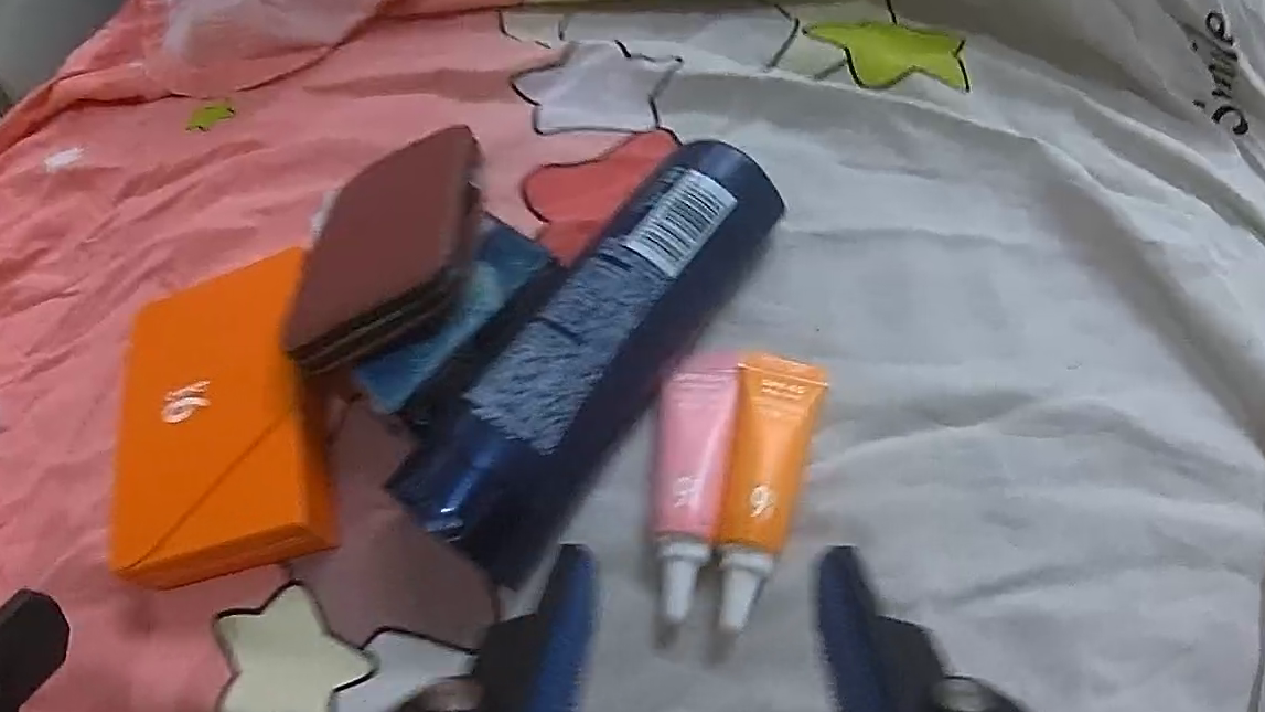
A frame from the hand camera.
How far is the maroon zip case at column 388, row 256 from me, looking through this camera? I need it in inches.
6.6in
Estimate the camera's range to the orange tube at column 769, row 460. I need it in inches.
6.5in
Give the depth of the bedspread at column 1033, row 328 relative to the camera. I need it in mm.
185mm
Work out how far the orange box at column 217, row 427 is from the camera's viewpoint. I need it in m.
0.159m
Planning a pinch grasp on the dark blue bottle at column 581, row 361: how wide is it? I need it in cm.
3.6cm
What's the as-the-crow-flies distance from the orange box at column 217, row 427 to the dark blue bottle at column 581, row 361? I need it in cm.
11.3cm
